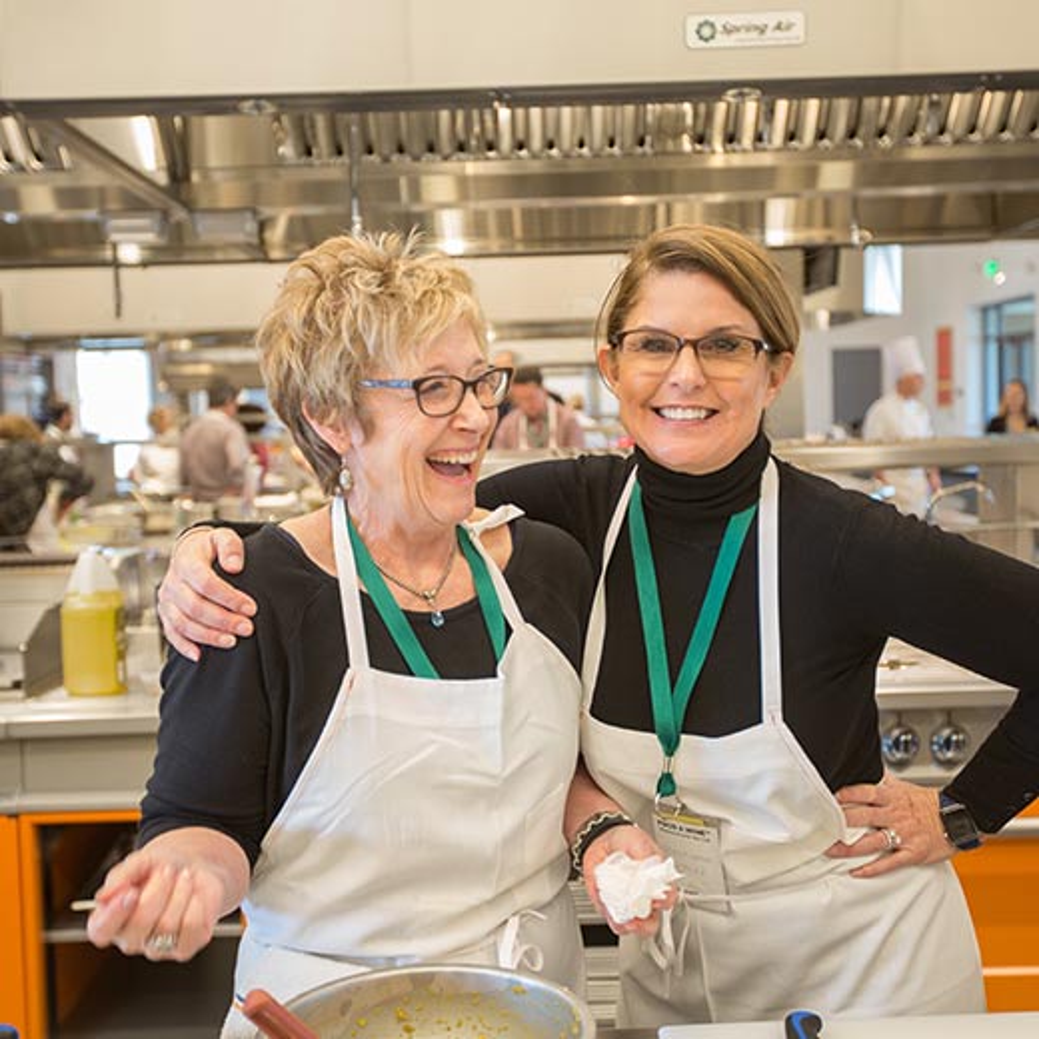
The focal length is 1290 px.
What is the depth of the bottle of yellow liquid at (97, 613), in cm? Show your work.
Edge pixels: (90, 547), (94, 696)
Physical size ≈ 29.6 cm
Size in the image = √((94 - 90)² + (696 - 547)²) = 149 px
Distance = focal length · physical size / size in the image = 1290 · 29.6 / 149 = 256.3 cm
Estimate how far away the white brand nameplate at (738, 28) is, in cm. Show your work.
Edge pixels: (684, 33), (806, 28)
Physical size ≈ 23.1 cm
Size in the image = √((806 - 684)² + (33 - 28)²) = 122 px
Distance = focal length · physical size / size in the image = 1290 · 23.1 / 122 = 244.3 cm
